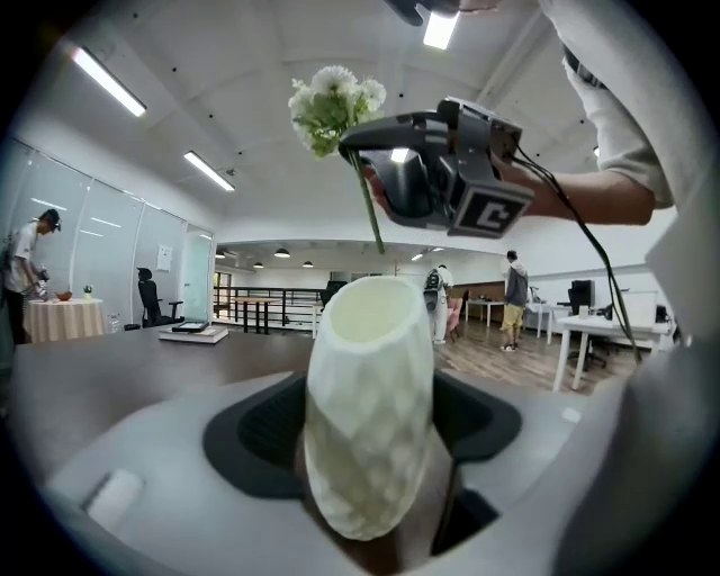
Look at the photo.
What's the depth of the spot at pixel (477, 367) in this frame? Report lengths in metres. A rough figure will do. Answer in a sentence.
The depth is 1.8 m.
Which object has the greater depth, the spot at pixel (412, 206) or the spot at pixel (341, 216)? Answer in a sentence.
The spot at pixel (341, 216) is deeper.
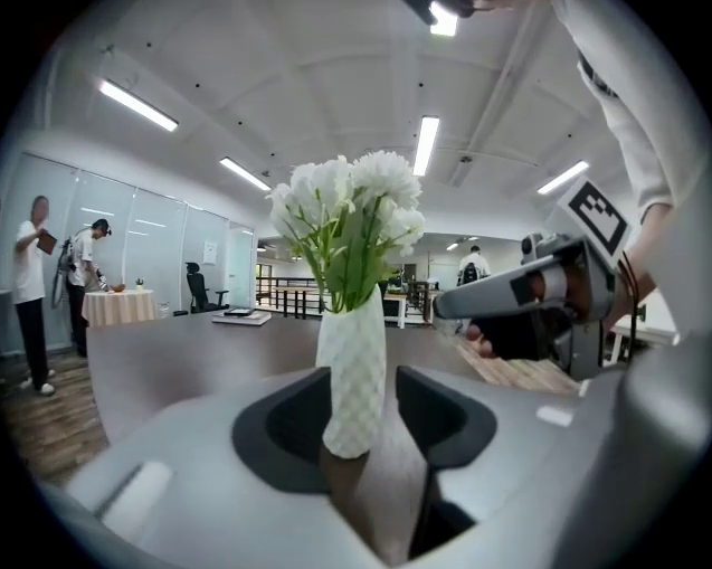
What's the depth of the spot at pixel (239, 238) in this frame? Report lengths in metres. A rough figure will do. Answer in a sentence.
The depth is 3.8 m.
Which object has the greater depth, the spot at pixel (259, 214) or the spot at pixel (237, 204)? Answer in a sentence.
The spot at pixel (259, 214) is deeper.
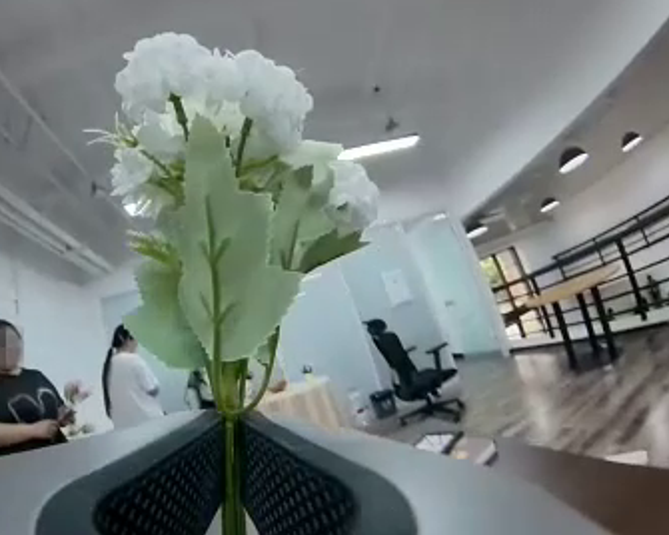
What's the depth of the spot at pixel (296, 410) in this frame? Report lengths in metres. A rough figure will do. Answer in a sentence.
The depth is 2.5 m.
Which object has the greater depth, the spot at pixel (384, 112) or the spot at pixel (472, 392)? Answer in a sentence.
The spot at pixel (384, 112) is deeper.
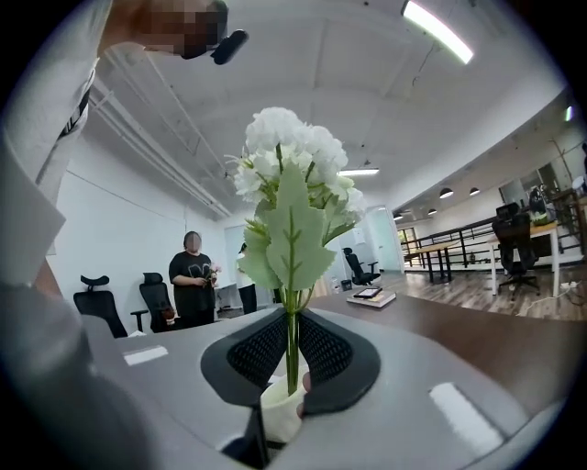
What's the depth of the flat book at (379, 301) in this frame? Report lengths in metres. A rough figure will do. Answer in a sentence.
The depth is 0.6 m.
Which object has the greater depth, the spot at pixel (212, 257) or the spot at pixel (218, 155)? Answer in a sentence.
The spot at pixel (212, 257) is deeper.
